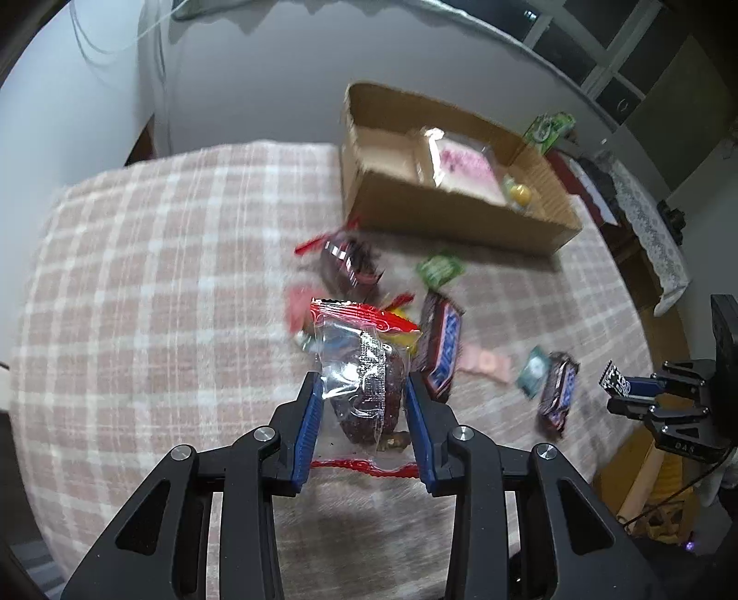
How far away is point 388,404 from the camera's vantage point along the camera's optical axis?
0.113 metres

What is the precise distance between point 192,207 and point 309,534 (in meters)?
0.255

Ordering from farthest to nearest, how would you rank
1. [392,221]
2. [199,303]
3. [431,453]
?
[392,221] > [199,303] > [431,453]

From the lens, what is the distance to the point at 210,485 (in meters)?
0.061

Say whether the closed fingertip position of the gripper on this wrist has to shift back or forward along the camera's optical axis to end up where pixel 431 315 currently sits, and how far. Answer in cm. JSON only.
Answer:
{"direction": "forward", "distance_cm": 6.1}

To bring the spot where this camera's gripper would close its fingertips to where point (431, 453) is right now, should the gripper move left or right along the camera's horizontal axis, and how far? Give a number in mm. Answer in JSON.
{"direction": "right", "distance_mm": 20}

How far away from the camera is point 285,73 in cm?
46.1

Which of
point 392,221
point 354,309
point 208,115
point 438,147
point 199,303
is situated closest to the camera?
point 354,309

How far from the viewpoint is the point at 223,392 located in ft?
0.500

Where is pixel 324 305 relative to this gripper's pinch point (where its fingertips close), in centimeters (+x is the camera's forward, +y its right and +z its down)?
(0.2, -1.8, -3.6)

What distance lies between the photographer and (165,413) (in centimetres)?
13.5

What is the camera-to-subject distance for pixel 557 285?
0.278 meters

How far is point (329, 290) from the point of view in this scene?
19.9 cm

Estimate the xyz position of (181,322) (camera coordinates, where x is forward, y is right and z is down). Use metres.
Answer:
(0.161, -0.122, 0.010)

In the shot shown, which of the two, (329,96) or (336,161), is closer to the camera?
(336,161)

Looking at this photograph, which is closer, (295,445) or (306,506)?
(295,445)

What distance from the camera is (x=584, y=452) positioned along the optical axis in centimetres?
19.6

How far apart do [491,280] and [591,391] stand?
177 millimetres

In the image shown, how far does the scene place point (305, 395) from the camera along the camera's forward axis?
0.332ft

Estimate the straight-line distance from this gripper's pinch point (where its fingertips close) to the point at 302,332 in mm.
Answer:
67

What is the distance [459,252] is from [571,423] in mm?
205

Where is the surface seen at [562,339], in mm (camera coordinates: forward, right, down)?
(246, 211, 34)

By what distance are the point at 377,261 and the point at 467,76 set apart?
70.7 cm

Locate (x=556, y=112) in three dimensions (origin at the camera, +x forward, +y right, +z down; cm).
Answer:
(63.0, 66.2, -66.8)

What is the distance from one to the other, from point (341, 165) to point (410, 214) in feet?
0.333

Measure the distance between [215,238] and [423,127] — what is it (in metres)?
0.268

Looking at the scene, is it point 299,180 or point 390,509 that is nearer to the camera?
point 390,509
